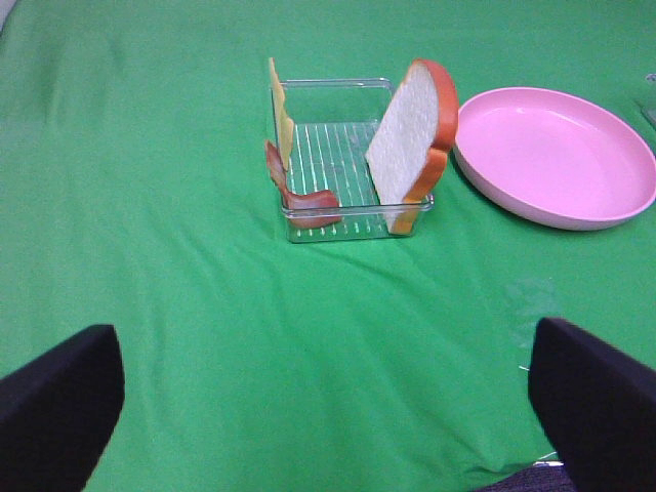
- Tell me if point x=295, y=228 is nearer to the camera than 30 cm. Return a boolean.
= False
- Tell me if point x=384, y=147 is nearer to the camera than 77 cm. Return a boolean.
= True
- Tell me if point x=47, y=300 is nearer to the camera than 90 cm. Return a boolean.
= True
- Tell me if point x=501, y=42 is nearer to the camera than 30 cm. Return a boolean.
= False
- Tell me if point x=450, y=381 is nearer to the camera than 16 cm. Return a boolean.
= False
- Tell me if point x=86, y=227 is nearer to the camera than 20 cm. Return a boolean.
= False
